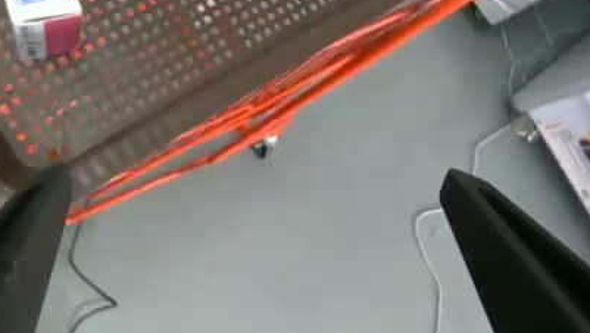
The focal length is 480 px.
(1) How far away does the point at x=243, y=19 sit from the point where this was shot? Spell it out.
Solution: forty-one centimetres
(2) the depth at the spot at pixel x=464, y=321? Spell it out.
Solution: one hundred thirty-seven centimetres
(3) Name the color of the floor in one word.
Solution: Gray
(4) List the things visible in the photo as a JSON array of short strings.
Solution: ["perforated dark surface", "orange frame", "small white and pink box", "caster wheel", "white cord", "dark cord", "printed item at the right edge", "two black gripper fingers"]
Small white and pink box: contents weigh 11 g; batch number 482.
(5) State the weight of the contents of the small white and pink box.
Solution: 11 g
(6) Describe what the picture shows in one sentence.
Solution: Two black gripper fingers point over a gray floor with cords on it, beside a perforated dark surface with an orange frame that has a small white and pink box on it.
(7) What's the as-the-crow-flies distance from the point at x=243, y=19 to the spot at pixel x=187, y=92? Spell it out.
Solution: eight centimetres
